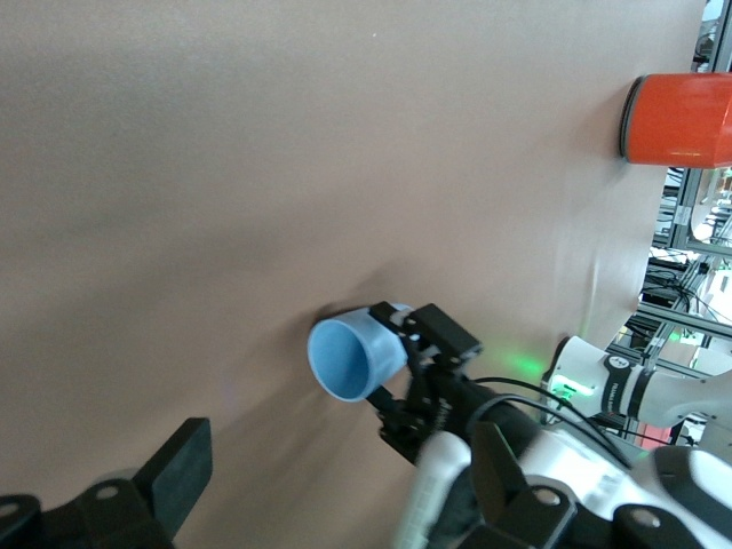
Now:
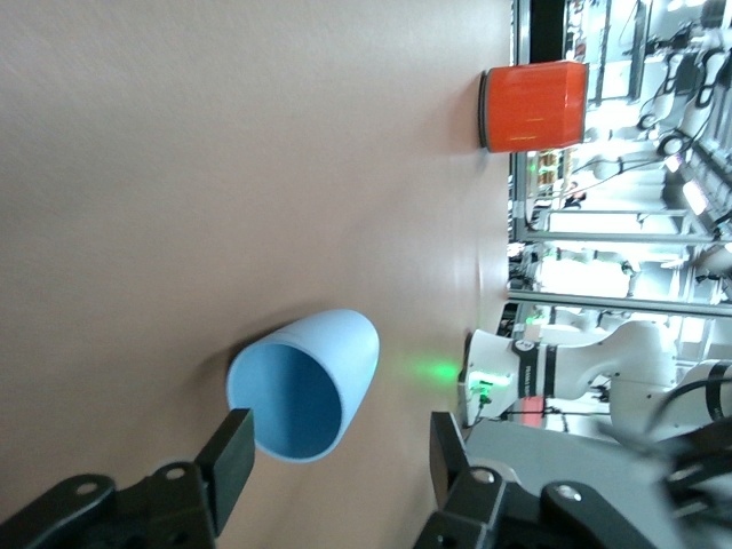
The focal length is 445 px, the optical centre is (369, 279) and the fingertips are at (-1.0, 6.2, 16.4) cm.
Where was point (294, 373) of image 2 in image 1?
[355, 351]
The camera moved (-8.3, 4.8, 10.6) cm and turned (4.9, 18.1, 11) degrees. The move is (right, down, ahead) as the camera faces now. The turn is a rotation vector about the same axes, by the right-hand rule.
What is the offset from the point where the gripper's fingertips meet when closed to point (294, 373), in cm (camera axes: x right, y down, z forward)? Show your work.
Match in image 1: (355, 351)
Lens distortion: small
Corrected for the turn = (355, 351) rotated by (-4.9, -18.1, -11) degrees = (227, 412)
Shift in x = 227 - 294 = -67 px
Pixels from centre = 227 - 369 = -142 px
Depth = (focal length * move right - pixels from centre * move ahead) / shift = (445 * (-8.3) - (-142) * 10.6) / (-67) = (-3693.5 - (-1505.2)) / (-67) = -2188.3 / (-67) = 32.7 cm
Right of the camera = (x - centre x) * depth / focal length = (294 - 369) * 32.7 / 445 = -5.5 cm
Down from the camera = (y - centre y) * depth / focal length = (373 - 279) * 32.7 / 445 = 6.9 cm
Offset = (right, down, depth) - fingertips = (-5.5, 6.9, 32.7) - (-1.0, 6.2, 16.4) = (-4.5, 0.7, 16.3) cm
Between the fingers? no
